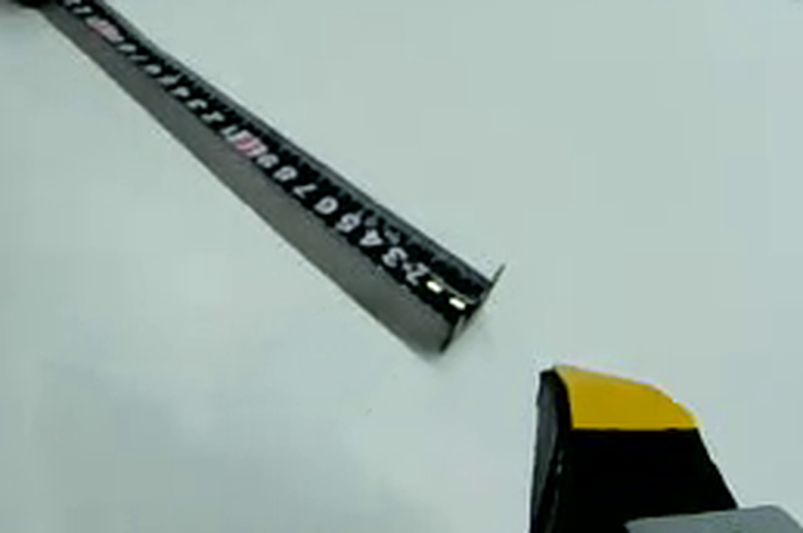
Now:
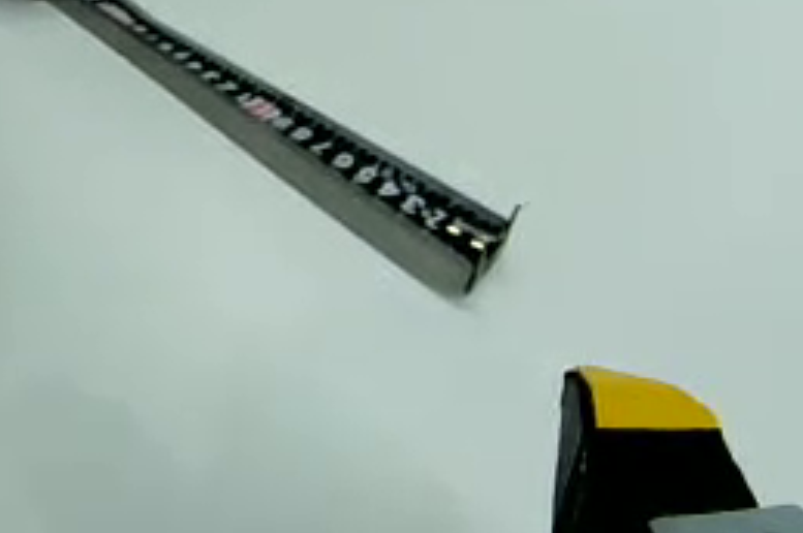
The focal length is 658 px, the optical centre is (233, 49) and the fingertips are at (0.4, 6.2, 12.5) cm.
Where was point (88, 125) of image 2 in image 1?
[69, 146]
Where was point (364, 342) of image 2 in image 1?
[335, 395]
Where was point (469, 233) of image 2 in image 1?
[449, 292]
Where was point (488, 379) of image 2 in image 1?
[458, 440]
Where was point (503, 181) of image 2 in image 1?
[483, 234]
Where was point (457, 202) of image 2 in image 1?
[440, 258]
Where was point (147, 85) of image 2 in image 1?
[131, 106]
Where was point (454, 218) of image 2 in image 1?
[435, 274]
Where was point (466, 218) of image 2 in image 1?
[447, 275]
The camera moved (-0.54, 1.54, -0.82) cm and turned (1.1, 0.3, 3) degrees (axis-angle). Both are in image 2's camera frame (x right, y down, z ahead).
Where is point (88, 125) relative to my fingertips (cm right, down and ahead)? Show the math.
In image 1: (69, 146)
Lens distortion: small
Without the rotation = (69, 146) rotated by (-1.1, -0.3, -3) degrees = (70, 168)
Parallax in y = 168 - 125 = 43 px
Pixels from centre = 168 - 49 = 119 px
Depth = (focal length × move down - pixels from centre × move ahead) / parallax = (658 × 1.54 - 119 × (-0.82)) / 43 = (1013.32 - (-97.58)) / 43 = 1110.9 / 43 = 25.8 cm
Right of the camera = (x - centre x) × depth / focal length = (88 - 233) × 25.8 / 658 = -5.7 cm
Down from the camera = (y - centre y) × depth / focal length = (125 - 49) × 25.8 / 658 = 3.0 cm
Offset = (right, down, depth) - fingertips = (-5.7, 3.0, 25.8) - (0.4, 6.2, 12.5) = (-6.1, -3.2, 13.3) cm
Between the fingers? no
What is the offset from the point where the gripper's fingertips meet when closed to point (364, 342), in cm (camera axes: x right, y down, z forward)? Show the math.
In image 1: (335, 395)
Lens distortion: too large to triangulate
Estimated depth ≈ 17.3 cm
Right of the camera ≈ 3.7 cm
Down from the camera ≈ 8.4 cm
Offset = (right, down, depth) - fingertips = (3.7, 8.4, 17.3) - (0.4, 6.2, 12.5) = (3.3, 2.2, 4.8) cm
Between the fingers? no
